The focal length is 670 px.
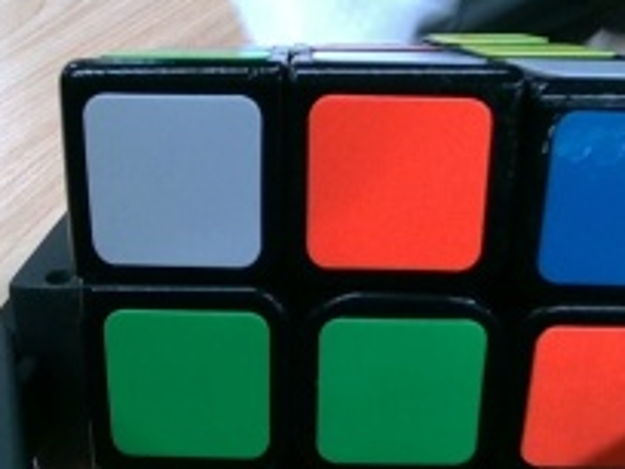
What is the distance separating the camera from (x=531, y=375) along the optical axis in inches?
2.77

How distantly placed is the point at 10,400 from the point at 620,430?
63 mm

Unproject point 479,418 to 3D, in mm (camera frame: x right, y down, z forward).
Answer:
(18, 19, 72)

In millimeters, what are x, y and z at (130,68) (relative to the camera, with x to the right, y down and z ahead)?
(-18, -16, 64)

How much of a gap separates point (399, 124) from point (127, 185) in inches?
1.11

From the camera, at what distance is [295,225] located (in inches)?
2.65

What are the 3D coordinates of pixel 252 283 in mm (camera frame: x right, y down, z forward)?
(-6, 5, 69)

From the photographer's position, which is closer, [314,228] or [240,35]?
[314,228]

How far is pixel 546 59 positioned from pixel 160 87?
0.137 feet

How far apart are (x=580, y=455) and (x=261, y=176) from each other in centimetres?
4.5

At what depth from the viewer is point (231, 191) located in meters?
0.067

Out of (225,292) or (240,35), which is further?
(240,35)

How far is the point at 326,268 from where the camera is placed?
0.069 meters

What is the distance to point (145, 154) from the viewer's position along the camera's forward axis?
6.6 centimetres

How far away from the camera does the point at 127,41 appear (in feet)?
0.807

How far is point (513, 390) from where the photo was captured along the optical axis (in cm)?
7.1

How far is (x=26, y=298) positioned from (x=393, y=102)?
0.047 meters

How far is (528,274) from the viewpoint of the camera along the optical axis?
6.8 cm

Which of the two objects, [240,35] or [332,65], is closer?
[332,65]

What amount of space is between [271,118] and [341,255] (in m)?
0.016

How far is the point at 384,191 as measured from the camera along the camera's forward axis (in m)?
0.066
